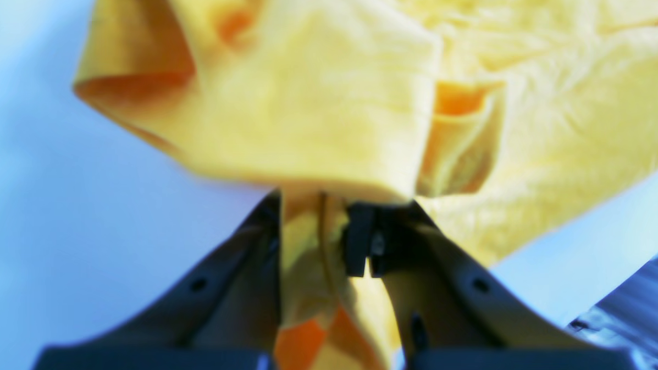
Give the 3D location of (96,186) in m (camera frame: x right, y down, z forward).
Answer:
(-0.105, 0.001, 0.140)

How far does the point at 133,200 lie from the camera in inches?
5.68

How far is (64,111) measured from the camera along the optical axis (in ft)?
0.427

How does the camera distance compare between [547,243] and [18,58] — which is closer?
[18,58]

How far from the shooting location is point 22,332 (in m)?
0.152

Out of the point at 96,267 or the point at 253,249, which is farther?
the point at 96,267

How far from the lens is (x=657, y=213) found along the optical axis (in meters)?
0.212

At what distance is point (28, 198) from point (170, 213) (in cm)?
5.8

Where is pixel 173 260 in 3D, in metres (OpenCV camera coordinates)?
(-0.078, 0.038, 0.155)

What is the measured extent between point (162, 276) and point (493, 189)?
182 millimetres

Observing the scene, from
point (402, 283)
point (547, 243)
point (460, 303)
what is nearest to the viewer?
point (460, 303)

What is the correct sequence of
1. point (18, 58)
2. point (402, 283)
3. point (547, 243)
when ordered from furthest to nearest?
point (547, 243), point (18, 58), point (402, 283)

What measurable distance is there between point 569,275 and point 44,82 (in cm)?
32.4

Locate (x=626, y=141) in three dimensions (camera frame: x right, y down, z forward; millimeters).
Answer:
(182, -27, 171)

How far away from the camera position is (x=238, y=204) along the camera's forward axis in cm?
15.2

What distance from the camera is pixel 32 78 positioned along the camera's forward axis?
0.125 metres

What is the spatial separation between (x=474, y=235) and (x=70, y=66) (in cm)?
20.6

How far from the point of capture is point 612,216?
202 mm

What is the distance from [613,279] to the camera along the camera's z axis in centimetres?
22.0

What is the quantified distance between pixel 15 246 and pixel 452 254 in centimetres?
18.8

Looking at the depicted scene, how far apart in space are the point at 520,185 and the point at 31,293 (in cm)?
25.8

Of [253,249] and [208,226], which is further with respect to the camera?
[208,226]

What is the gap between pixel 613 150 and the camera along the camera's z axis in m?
0.171
